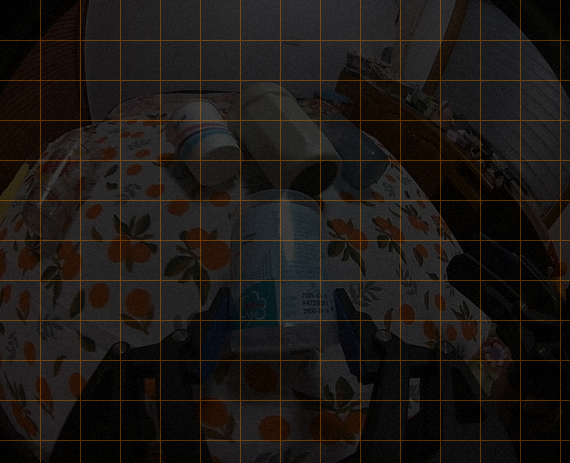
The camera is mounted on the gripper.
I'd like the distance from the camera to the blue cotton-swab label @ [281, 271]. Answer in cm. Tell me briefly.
Depth: 9.3cm.
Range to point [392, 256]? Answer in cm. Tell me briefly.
Approximately 21.5cm.
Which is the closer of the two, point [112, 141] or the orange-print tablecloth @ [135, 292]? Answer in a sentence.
The orange-print tablecloth @ [135, 292] is the nearer one.
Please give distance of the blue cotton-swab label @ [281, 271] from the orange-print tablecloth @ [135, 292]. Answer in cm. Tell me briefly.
About 11.6cm.
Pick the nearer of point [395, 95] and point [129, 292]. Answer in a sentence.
Pretty sure it's point [129, 292].
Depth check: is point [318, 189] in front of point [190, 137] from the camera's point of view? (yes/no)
No
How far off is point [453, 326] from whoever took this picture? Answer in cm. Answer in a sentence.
I'd estimate 17.7cm.
